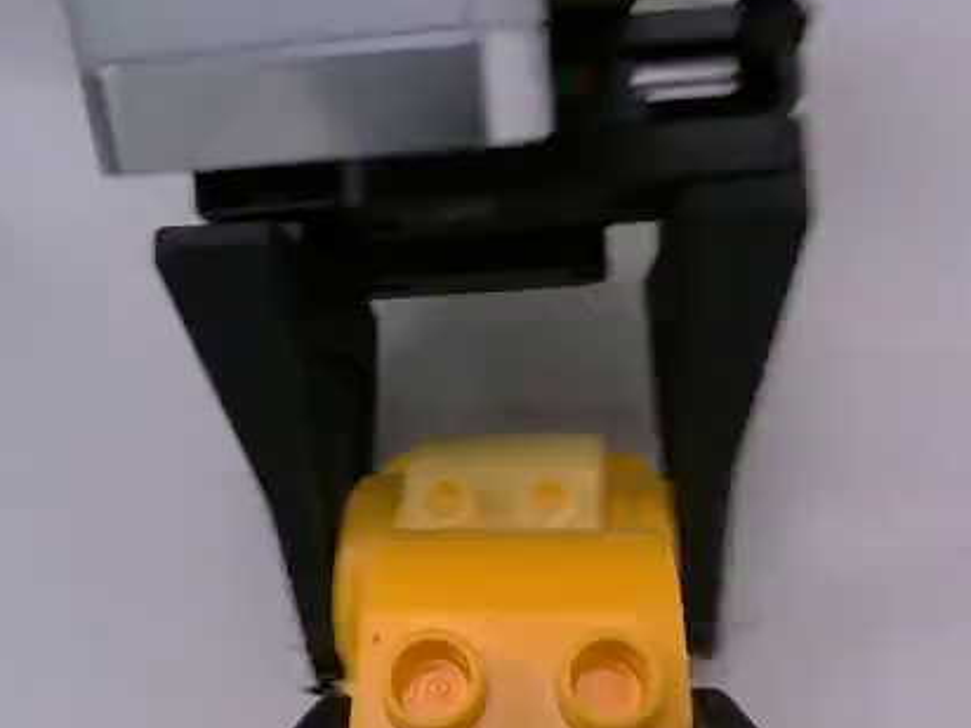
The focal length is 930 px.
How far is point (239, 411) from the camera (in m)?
0.140
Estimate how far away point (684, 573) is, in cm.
15.2
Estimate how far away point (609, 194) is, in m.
0.136
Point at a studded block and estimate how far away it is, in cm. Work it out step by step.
Position in the image: (519, 726)
Endpoints: (352, 698), (691, 698)
Size in pixels = 691 - 352 = 339 px
Real size ≈ 3.2 cm
Depth = focal length · real size / size in pixels = 930 · 3.2 / 339 = 8.8 cm
